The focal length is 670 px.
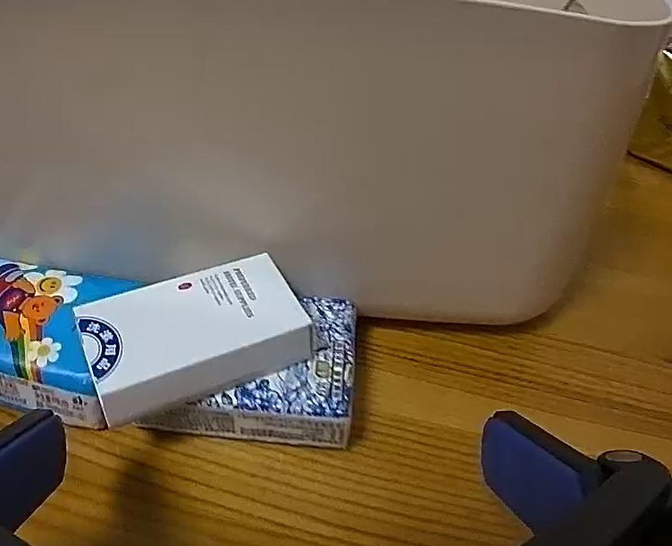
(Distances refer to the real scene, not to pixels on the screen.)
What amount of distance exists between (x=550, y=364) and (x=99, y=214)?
0.156 metres

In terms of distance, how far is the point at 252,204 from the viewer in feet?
0.606

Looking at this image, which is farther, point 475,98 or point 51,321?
point 51,321

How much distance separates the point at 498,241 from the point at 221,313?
0.270ft

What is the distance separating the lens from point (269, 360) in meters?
0.176

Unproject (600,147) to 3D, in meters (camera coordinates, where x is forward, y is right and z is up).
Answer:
(0.172, 0.073, 0.034)

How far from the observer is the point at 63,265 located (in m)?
0.210

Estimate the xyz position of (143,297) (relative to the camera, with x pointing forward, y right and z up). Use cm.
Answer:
(17.6, -5.2, -0.7)

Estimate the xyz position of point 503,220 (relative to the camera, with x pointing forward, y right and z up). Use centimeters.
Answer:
(18.6, 4.8, 1.5)

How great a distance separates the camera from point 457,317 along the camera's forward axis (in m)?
0.217

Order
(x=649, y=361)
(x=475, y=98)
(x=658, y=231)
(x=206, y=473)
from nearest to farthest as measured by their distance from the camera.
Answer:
(x=475, y=98), (x=206, y=473), (x=649, y=361), (x=658, y=231)

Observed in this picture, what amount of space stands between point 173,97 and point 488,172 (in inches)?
3.32

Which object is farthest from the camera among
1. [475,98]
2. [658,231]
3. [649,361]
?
[658,231]

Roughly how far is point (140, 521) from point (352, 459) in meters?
0.062

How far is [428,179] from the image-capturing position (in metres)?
0.176

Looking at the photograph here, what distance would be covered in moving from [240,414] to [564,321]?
12.8 cm

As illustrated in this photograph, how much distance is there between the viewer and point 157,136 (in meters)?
0.170

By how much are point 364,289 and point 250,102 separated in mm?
73

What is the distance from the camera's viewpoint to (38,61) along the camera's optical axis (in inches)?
6.07

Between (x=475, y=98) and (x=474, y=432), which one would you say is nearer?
(x=475, y=98)

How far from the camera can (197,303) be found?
177 millimetres

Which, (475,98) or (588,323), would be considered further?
(588,323)

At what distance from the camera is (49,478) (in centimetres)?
11.2
